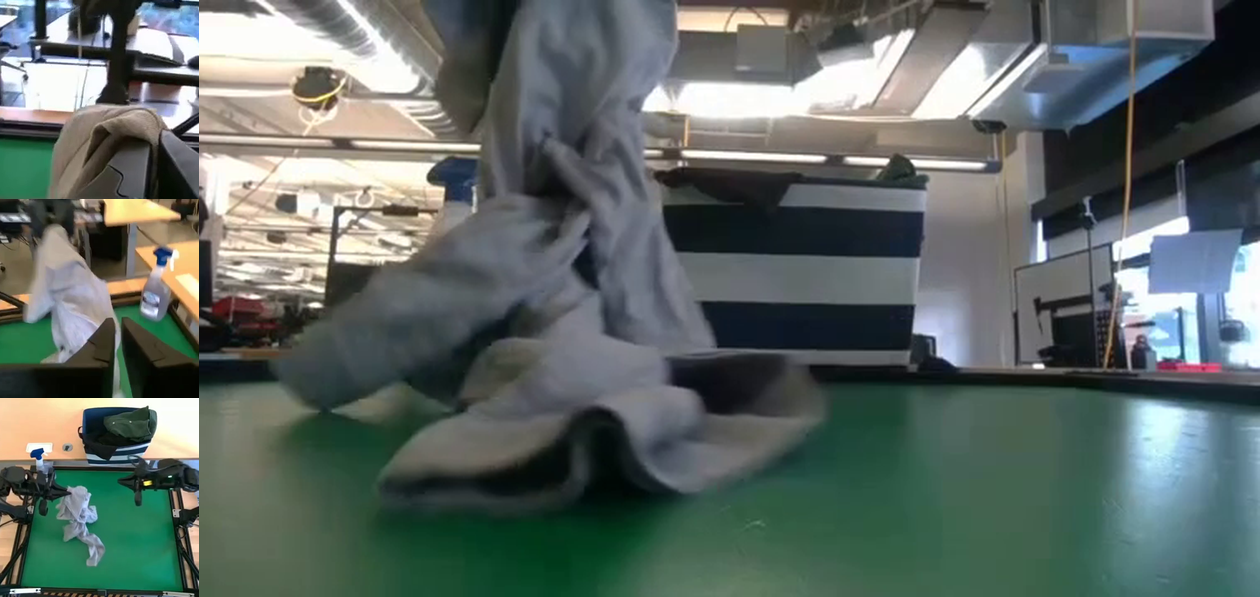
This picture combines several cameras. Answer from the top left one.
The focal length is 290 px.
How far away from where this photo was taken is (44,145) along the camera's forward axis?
0.798m

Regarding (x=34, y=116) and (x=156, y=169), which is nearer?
(x=156, y=169)

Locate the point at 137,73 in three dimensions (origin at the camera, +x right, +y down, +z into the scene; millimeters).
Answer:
(155, -105, 1138)

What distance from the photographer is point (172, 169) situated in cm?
7.4

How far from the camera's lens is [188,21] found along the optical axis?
10.618 feet

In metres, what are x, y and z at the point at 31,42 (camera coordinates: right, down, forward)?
(-0.271, -0.227, 1.153)

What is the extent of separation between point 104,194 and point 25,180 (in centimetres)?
66.1

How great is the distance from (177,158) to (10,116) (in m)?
0.879

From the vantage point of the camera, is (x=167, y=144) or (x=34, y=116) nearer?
(x=167, y=144)

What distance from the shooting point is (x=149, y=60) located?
3.936 feet

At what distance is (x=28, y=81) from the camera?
10.009ft

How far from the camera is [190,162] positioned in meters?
0.074

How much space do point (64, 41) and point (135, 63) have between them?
29.8 cm

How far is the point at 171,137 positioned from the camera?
9.3 cm

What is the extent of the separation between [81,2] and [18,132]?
57.8 cm

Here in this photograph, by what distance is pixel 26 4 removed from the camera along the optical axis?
126.32 inches

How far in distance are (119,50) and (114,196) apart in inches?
24.93

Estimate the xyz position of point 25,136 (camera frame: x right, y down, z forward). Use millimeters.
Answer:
(-208, 105, 818)

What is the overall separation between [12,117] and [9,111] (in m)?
0.041

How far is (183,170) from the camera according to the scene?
69 millimetres
